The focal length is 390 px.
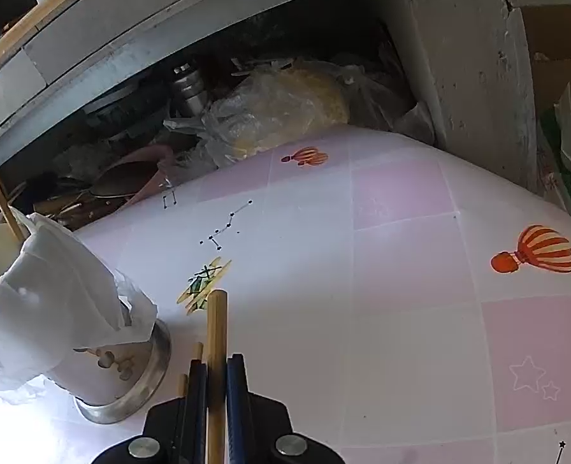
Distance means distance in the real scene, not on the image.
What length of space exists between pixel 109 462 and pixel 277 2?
0.398 meters

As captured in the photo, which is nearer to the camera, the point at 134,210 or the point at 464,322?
the point at 464,322

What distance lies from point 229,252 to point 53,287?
20.3 cm

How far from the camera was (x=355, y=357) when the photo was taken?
0.868 ft

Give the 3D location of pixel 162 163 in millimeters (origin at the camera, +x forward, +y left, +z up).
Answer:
(733, 236, 138)

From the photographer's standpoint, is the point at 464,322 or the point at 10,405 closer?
the point at 464,322

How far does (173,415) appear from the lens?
8.8 cm

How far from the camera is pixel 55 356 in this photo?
22.9 centimetres

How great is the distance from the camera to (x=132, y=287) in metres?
0.335

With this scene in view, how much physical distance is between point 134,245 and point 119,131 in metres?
0.479

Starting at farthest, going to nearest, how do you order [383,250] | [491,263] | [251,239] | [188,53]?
1. [188,53]
2. [251,239]
3. [383,250]
4. [491,263]

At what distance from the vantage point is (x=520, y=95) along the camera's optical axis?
38.9cm

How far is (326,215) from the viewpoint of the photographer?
1.282 ft

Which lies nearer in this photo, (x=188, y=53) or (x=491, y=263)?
(x=491, y=263)

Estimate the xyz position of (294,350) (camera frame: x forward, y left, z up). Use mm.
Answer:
(289, -8, -89)

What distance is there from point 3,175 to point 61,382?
1.214 metres

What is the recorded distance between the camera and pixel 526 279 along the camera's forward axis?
255 mm

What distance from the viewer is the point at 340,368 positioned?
263 mm

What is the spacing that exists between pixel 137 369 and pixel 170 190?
30.3cm

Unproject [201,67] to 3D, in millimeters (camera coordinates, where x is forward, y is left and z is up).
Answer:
(803, 171, 369)

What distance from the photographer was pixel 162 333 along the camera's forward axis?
34.6 cm

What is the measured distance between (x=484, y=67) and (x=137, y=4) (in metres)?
0.364

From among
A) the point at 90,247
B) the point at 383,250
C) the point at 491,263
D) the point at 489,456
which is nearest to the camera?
the point at 489,456
